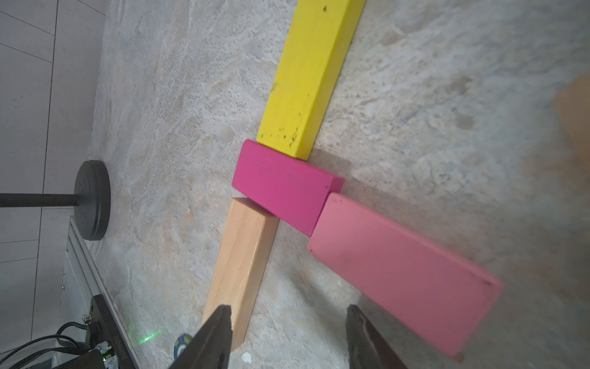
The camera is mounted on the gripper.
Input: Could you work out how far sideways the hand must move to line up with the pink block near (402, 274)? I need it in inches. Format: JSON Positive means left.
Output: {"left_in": -1.6}
